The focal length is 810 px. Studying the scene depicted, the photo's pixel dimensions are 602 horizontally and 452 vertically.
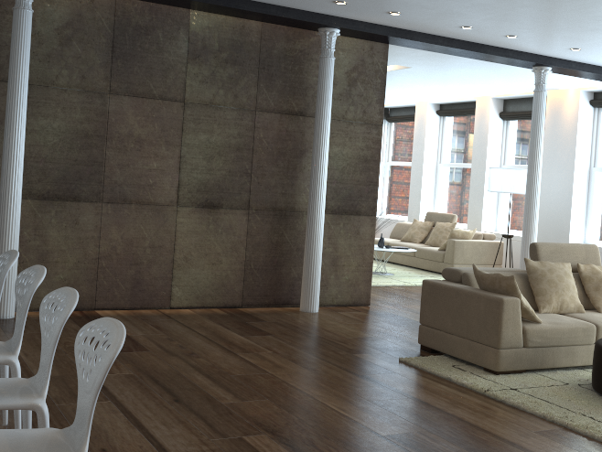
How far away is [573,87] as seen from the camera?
11.8 meters

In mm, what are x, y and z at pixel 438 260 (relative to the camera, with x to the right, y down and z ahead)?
(2156, 536, 12658)

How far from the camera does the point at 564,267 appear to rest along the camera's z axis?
6.88 meters

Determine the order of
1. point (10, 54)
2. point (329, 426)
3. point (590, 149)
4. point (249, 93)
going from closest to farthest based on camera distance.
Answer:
1. point (329, 426)
2. point (10, 54)
3. point (249, 93)
4. point (590, 149)

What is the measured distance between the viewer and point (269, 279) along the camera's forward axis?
8.41 m

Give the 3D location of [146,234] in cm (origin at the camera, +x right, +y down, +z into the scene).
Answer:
(-146, 8, 777)

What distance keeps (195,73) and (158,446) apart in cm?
460

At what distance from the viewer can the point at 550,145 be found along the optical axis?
12.6 m

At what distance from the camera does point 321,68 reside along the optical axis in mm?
8200

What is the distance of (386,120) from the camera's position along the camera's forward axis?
56.4 feet

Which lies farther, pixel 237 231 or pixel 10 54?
pixel 237 231

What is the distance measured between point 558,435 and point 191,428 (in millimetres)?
2058

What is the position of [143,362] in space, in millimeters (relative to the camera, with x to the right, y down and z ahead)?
(-1089, 944, 5708)

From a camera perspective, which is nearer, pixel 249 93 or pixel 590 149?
pixel 249 93

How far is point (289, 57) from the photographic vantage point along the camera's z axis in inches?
327

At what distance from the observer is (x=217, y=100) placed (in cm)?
798

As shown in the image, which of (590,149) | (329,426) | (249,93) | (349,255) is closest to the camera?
(329,426)

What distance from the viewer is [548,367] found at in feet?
20.2

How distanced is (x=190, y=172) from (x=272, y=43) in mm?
1567

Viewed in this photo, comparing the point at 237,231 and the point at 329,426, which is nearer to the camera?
the point at 329,426

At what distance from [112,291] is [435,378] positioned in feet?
10.9

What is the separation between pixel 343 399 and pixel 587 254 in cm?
327

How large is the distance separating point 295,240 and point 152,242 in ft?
5.00
